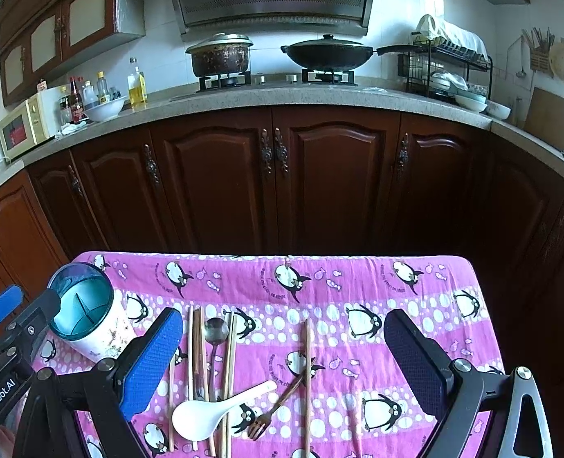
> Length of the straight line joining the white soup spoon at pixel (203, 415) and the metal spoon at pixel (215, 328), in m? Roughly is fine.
Roughly 0.13m in a straight line.
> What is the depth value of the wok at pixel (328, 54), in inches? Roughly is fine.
28in from the camera.
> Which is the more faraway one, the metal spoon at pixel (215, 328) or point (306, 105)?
Point (306, 105) is more distant.
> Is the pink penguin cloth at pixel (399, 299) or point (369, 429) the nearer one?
The nearer one is point (369, 429).
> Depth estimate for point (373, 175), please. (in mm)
It's about 783mm away.
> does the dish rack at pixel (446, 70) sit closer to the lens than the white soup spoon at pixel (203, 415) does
nope
